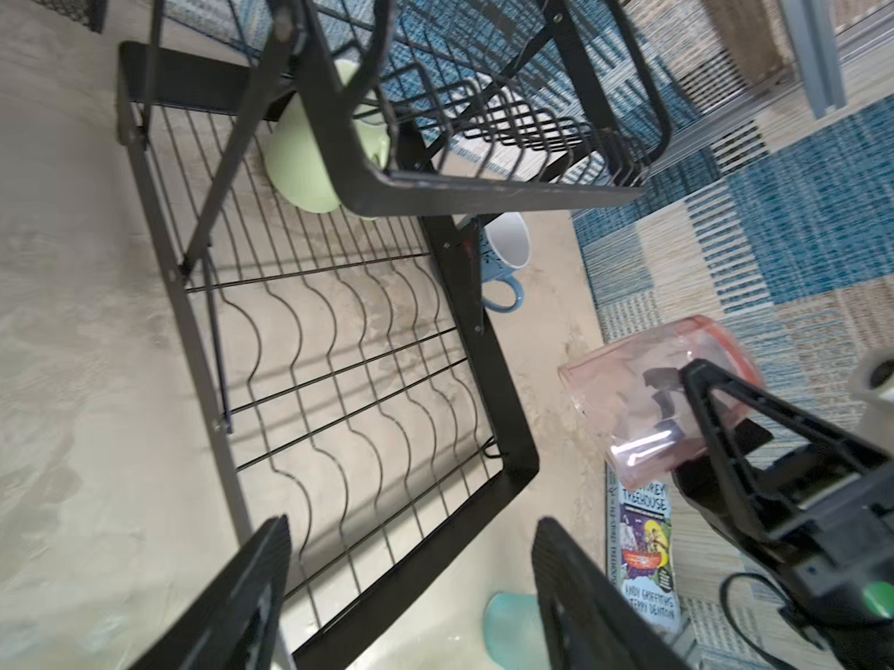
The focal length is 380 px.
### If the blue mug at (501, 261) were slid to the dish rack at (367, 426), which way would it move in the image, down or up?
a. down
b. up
a.

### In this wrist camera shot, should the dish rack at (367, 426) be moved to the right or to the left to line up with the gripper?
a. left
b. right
b.

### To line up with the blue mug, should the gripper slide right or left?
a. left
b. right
b.

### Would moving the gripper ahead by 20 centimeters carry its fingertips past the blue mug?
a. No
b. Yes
a.

